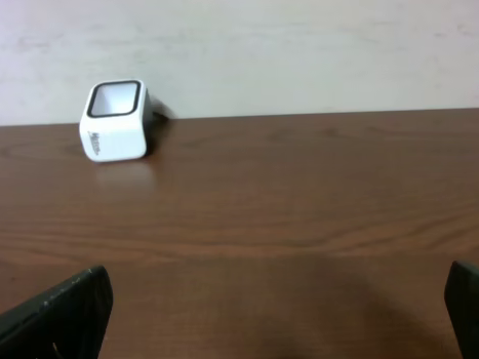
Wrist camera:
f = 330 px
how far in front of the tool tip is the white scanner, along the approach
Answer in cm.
about 38 cm
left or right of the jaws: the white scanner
left
